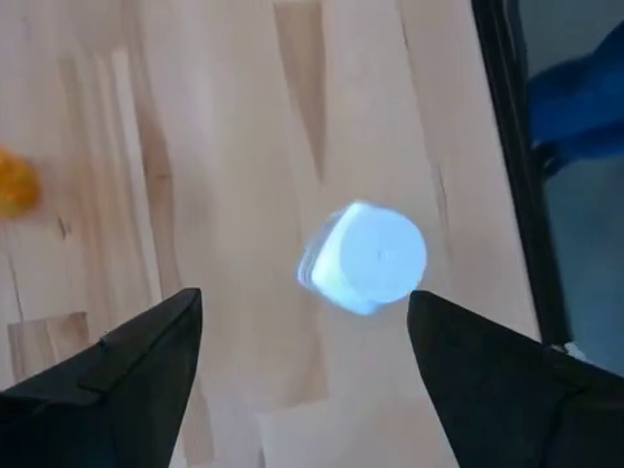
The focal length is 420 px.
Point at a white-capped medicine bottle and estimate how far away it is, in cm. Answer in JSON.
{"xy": [368, 258], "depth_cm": 17.1}
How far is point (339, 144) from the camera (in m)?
0.263
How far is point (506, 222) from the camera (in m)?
0.269
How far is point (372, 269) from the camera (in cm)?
17.1
